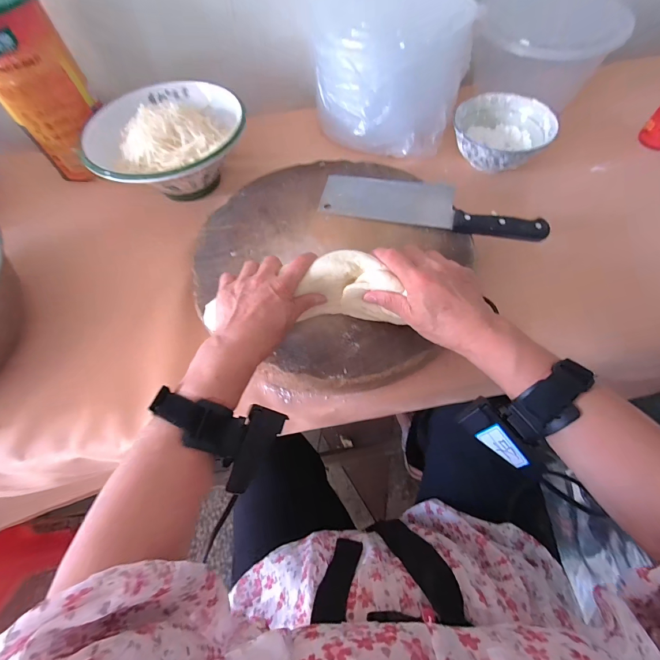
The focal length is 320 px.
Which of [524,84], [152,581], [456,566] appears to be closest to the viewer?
[152,581]

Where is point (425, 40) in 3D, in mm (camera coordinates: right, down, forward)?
(136, -412, 463)

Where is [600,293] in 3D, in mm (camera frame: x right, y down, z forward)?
(636, -86, 764)

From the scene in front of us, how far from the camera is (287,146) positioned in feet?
1.966

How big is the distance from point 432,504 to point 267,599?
22.1 centimetres

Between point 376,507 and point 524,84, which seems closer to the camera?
point 524,84

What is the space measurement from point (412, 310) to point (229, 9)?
0.695 metres

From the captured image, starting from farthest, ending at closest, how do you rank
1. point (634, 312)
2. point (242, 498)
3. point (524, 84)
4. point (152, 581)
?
point (634, 312) → point (524, 84) → point (242, 498) → point (152, 581)

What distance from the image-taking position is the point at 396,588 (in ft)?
0.893

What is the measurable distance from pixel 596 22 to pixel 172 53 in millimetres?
748

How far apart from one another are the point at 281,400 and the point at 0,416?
32.4 centimetres

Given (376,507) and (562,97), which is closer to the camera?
(562,97)

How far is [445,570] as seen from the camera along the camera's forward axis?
273 millimetres

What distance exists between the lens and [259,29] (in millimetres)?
630

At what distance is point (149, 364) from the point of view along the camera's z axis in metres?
0.407

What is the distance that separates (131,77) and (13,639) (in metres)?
0.800

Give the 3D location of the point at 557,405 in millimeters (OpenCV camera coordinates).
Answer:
(173, 57, 248)

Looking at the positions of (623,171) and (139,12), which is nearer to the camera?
(139,12)

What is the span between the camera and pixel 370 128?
20.38 inches

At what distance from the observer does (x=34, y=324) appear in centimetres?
43.1

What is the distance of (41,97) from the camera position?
464mm

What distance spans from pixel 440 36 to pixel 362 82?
4.84 inches

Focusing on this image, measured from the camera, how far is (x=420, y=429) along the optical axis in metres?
0.558
